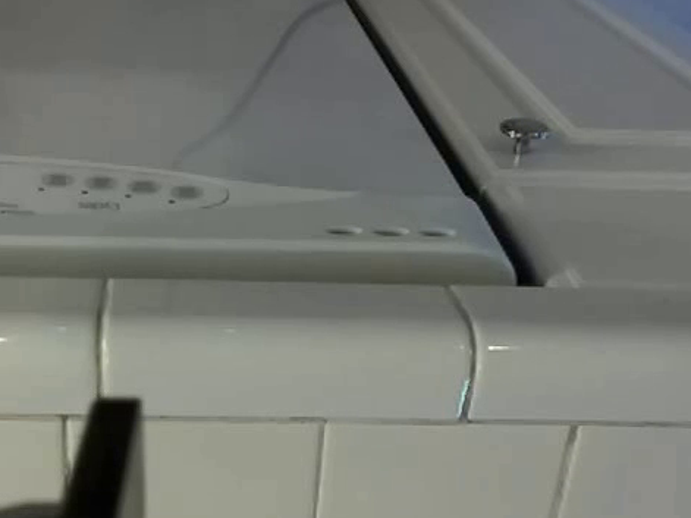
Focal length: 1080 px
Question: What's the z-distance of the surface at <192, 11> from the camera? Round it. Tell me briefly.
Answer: From the viewpoint of this photo, the surface at <192, 11> is 95 centimetres away.

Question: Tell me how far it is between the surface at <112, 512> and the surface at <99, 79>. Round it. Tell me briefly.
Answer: The distance from the surface at <112, 512> to the surface at <99, 79> is 65 centimetres.

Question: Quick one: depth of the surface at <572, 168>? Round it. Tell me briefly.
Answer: In camera coordinates, the surface at <572, 168> has a depth of 65 centimetres.

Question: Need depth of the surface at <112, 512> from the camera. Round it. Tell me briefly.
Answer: The distance from the camera to the surface at <112, 512> is 12 centimetres.

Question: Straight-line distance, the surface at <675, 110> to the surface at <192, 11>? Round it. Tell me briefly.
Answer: A string stretched from the surface at <675, 110> to the surface at <192, 11> would measure 42 centimetres.

